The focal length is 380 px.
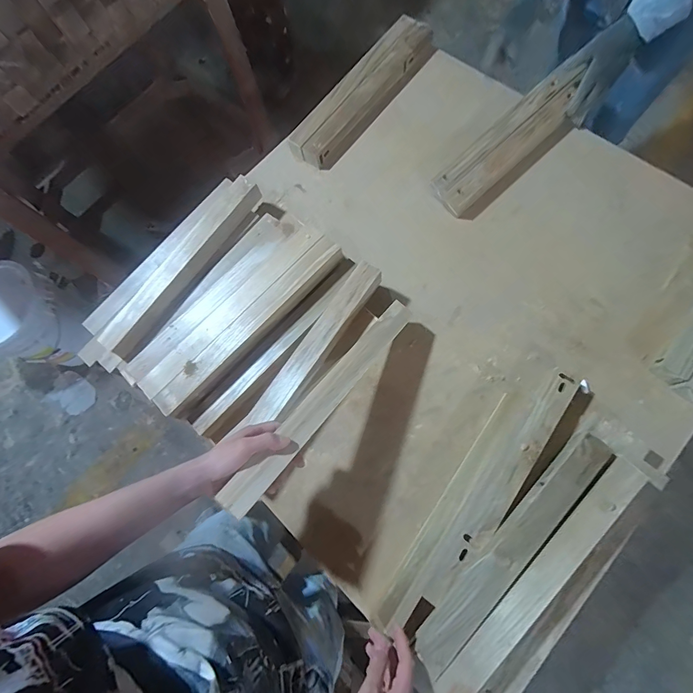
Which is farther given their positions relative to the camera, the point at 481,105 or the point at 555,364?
the point at 481,105

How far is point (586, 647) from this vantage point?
1.16m

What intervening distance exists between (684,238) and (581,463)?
536 millimetres

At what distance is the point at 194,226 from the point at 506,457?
0.77 meters

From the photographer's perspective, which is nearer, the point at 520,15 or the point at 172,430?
the point at 520,15

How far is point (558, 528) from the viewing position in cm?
57.2

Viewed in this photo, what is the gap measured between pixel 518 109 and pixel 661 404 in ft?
2.23

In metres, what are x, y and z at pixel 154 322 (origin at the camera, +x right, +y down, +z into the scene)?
(-0.397, -0.050, 0.778)

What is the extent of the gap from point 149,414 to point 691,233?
5.641 feet

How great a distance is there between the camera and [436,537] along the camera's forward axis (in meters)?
0.62

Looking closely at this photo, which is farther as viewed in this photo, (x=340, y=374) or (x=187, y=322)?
(x=187, y=322)

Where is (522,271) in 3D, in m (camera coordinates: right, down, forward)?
(0.361, -0.154, 0.770)

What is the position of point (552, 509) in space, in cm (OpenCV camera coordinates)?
(31.4, 24.9, 57.4)

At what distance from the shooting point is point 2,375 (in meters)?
1.73

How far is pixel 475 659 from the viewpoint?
0.52 m

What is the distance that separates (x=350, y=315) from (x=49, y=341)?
1260mm

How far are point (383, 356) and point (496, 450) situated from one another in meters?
0.27

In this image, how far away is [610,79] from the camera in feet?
2.55

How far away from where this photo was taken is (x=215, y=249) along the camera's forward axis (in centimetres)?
80.5

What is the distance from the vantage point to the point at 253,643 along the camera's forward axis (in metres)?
0.41

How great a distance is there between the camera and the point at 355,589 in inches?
25.01

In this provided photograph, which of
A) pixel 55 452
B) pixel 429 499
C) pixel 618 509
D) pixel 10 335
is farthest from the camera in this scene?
pixel 55 452

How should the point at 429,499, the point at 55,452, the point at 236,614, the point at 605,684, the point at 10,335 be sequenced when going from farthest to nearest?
the point at 55,452
the point at 10,335
the point at 605,684
the point at 429,499
the point at 236,614
